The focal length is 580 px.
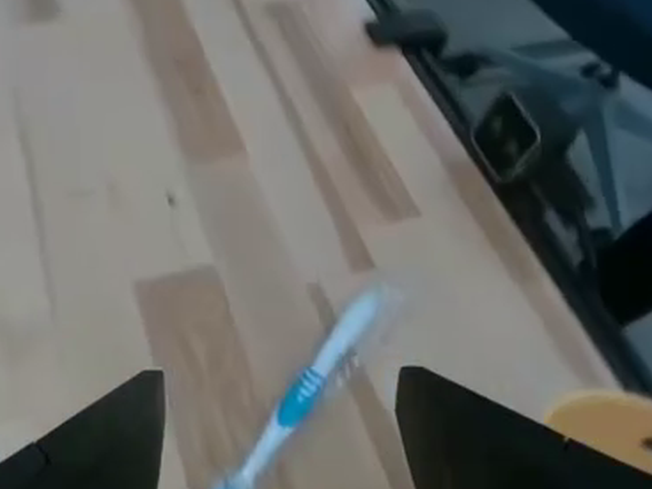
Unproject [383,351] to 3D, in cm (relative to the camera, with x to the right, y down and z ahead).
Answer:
(2.9, 5.6, 30.5)

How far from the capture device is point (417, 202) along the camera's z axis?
366mm

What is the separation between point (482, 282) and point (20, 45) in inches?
13.34

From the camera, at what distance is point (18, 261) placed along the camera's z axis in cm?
28.8

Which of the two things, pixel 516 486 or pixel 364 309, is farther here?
pixel 364 309

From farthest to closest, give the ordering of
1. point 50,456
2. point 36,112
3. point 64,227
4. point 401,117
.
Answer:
1. point 401,117
2. point 36,112
3. point 64,227
4. point 50,456

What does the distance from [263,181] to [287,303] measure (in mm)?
84

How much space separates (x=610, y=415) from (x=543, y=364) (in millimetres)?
86

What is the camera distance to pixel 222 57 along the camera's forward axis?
1.330ft

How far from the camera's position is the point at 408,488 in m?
0.269

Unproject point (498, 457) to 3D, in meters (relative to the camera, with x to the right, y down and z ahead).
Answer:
(0.022, 0.028, 0.077)

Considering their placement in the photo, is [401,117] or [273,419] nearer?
[273,419]

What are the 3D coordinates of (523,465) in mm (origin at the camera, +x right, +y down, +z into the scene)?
(24, 27, 72)

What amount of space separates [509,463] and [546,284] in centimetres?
29.6

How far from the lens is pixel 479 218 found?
14.56 inches

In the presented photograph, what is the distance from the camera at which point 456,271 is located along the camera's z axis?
0.344 m

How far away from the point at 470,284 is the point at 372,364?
0.080m

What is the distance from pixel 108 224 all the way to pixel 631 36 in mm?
1088

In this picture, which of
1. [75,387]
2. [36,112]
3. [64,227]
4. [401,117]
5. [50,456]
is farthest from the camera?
[401,117]

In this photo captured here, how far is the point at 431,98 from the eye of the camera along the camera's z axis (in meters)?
0.422

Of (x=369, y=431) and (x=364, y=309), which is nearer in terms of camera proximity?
(x=369, y=431)

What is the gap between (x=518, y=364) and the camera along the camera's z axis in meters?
0.319

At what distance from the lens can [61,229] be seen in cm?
30.4
